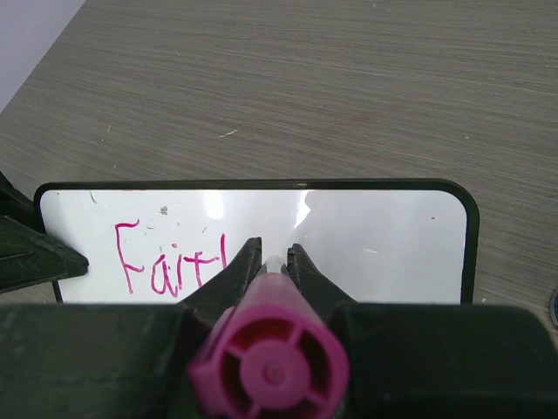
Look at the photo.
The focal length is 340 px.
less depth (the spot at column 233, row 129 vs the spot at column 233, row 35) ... The spot at column 233, row 129
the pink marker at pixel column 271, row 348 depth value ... 4.8 cm
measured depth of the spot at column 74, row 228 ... 25.0 cm
